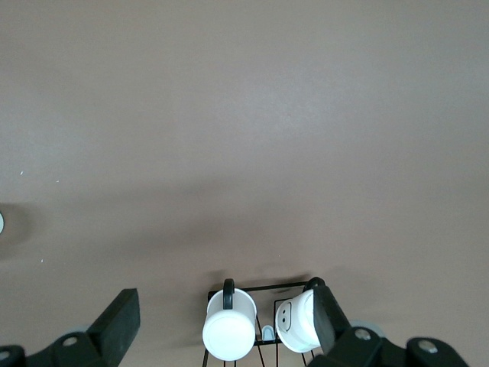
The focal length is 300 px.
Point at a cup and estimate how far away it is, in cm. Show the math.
Location: (228, 332)
Endpoints: (206, 318), (254, 321)
Span in the image = sqrt((254 - 206)**2 + (321 - 318)**2) = 48 px
Real span ~ 8.0 cm
Distance = focal length * real span / span in the image = 300 * 8.0 / 48 = 50.0 cm
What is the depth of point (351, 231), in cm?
61.2
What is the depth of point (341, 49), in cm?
55.3
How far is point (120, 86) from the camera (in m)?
0.560
